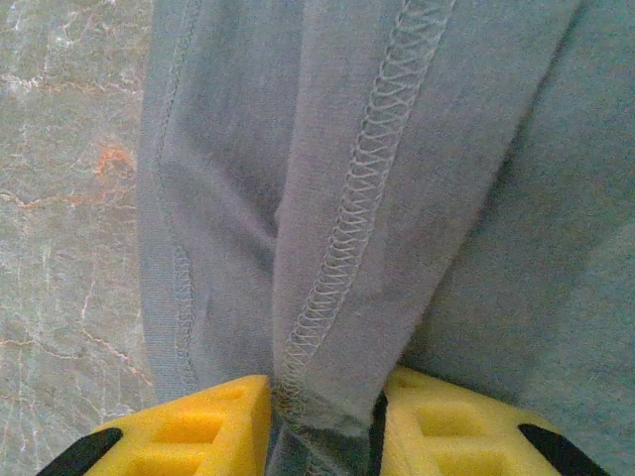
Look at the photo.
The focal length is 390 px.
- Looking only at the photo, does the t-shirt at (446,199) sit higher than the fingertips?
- Yes.
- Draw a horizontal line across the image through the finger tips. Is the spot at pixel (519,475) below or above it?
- In the image, the spot at pixel (519,475) is below the finger tips.
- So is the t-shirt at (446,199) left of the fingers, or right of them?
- Right, judging by the image.
